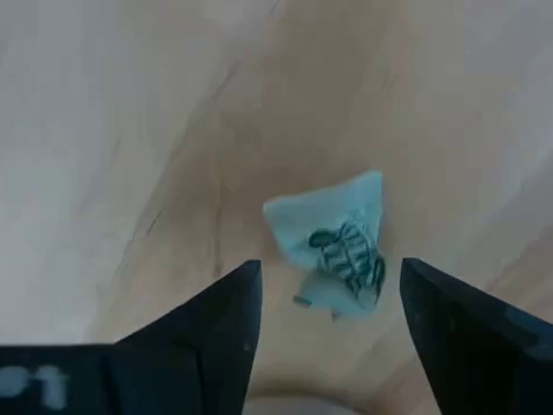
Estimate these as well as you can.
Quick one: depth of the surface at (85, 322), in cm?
I'd say 13.9cm.
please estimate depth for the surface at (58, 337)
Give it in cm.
It's roughly 14.3cm from the lens.
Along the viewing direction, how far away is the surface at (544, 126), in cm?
It's 9.4cm away.
